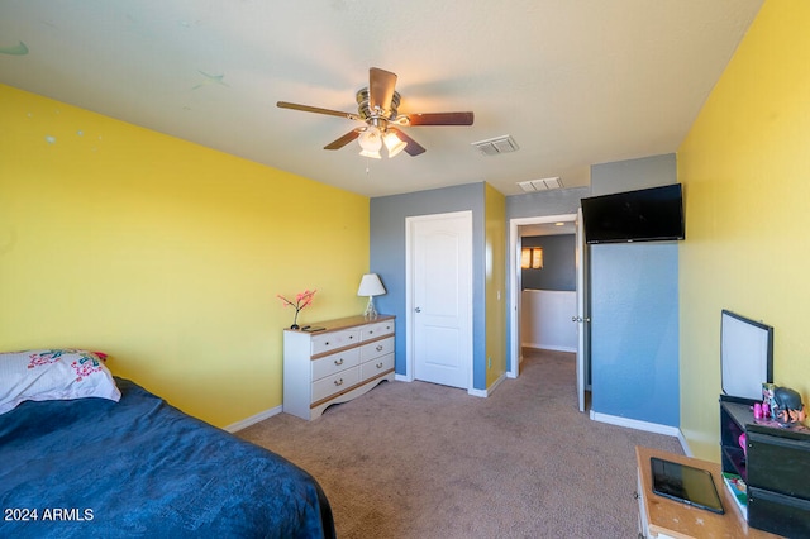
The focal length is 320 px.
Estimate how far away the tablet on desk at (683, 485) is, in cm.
117.1
